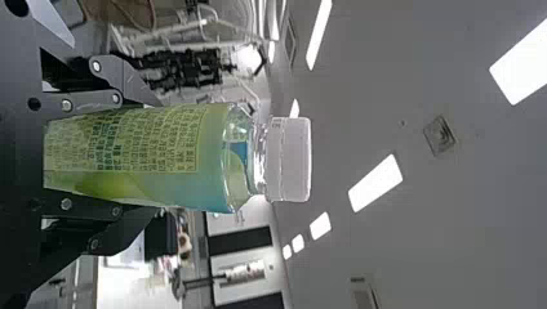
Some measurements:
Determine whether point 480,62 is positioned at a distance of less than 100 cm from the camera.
nope
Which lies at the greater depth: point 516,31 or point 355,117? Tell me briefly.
Looks like point 355,117.
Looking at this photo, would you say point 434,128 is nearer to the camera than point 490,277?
nope
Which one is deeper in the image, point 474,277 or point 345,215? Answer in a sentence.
Point 345,215 is more distant.
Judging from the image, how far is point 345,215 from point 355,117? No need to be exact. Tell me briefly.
Estimated: 133 cm.
